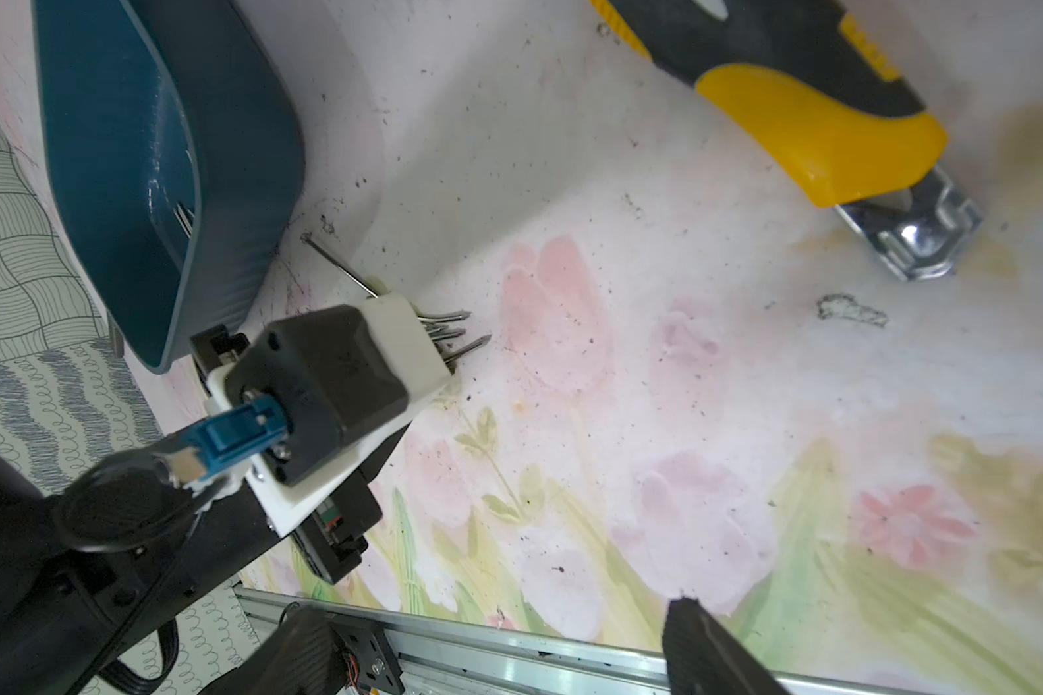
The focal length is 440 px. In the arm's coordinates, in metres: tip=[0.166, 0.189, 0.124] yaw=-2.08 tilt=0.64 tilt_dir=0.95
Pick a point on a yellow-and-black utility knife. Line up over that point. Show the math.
Yellow-and-black utility knife: pixel (771, 50)
Spot straight below the gripper: (664, 415)
Gap right in the image: about 0.018 m
Gap up in the image: about 0.112 m
Image right, in the arm's axes = (cos(yaw), sin(yaw)) = (cos(-2.08), sin(-2.08)) = (-0.487, -0.873)
Image up, in the arm's axes = (-sin(yaw), cos(yaw)) = (0.873, -0.487)
Move = gap right * image right + gap up * image up = 0.018 * (-0.487, -0.873) + 0.112 * (0.873, -0.487) = (0.089, -0.070) m
Goal = tip + move = (0.166, 0.189) + (0.089, -0.070) = (0.255, 0.119) m
Length of the move = sqrt(0.089^2 + (-0.070)^2) = 0.113 m
Lined up before the move (within 0.02 m)? 0.113 >= 0.02, so no
